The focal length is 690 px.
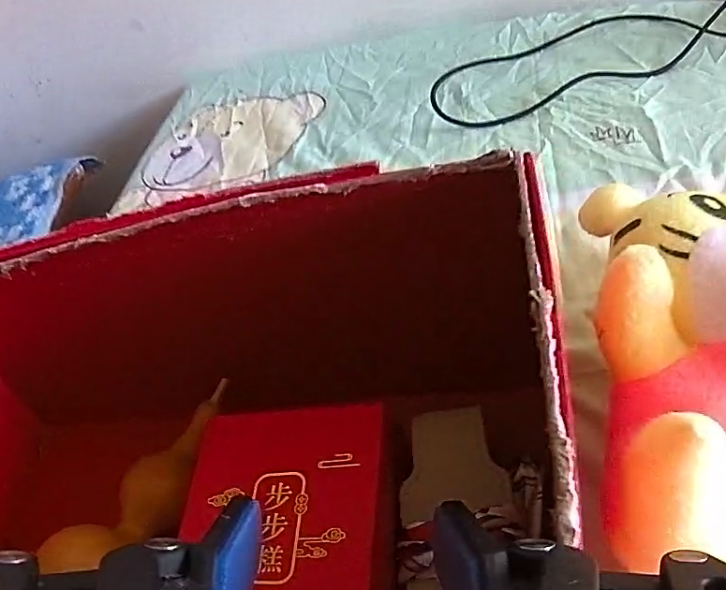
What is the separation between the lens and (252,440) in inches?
11.26

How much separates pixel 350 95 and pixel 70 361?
0.331 meters

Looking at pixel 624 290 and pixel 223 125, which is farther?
pixel 223 125

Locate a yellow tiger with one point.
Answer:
(713, 409)

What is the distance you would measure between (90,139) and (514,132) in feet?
1.650

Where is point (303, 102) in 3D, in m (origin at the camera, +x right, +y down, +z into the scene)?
(-0.049, -0.163, 0.577)

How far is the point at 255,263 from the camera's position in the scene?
27.8 cm

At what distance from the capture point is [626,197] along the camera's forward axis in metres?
0.290

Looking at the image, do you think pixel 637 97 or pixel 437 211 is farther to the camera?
pixel 637 97

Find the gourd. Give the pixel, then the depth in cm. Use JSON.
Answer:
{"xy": [142, 484], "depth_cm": 29.3}

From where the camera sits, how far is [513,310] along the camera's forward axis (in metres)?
0.284

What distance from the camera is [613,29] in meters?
0.535

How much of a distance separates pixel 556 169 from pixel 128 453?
30.9cm

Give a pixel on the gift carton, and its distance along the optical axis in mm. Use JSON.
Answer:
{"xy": [297, 540], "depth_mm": 248}

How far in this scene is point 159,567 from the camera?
0.287 feet

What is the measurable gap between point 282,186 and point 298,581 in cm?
14.5

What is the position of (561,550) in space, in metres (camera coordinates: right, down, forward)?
(0.028, 0.035, 0.091)

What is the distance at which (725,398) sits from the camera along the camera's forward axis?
0.208 m

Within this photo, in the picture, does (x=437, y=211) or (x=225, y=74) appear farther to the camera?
(x=225, y=74)

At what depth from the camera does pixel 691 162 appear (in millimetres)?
402
